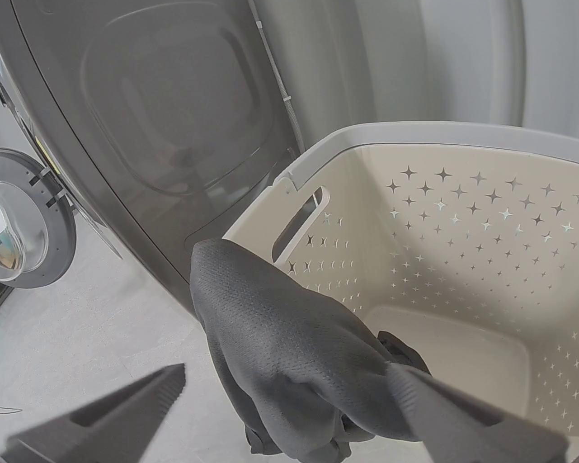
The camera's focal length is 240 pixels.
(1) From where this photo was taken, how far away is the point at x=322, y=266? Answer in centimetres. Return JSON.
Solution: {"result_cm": 28.3}
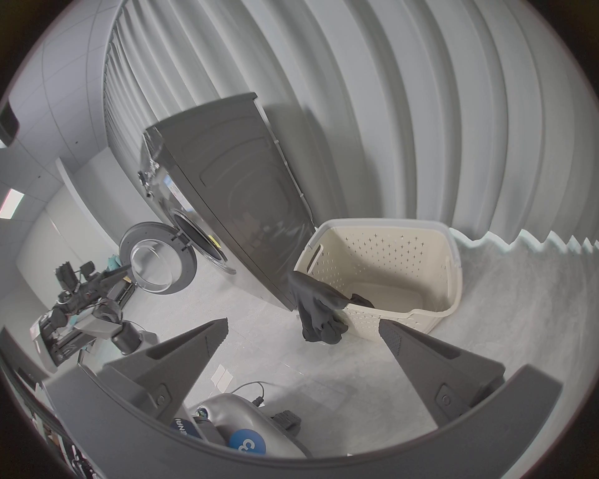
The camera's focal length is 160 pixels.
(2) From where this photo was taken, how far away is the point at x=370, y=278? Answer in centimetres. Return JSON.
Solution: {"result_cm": 64.0}
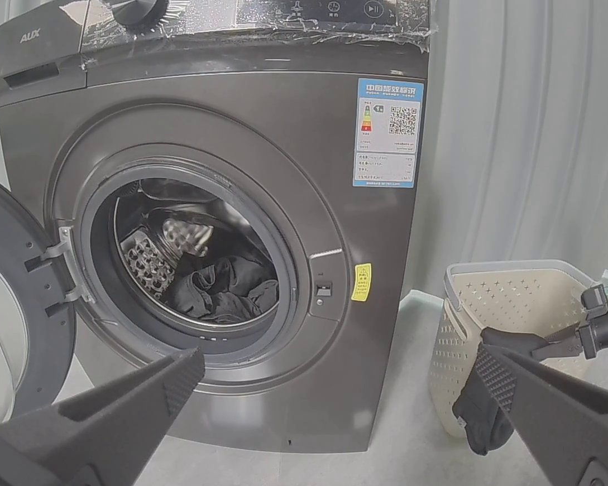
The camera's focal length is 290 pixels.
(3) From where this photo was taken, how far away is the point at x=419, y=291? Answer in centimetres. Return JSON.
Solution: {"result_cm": 107.6}
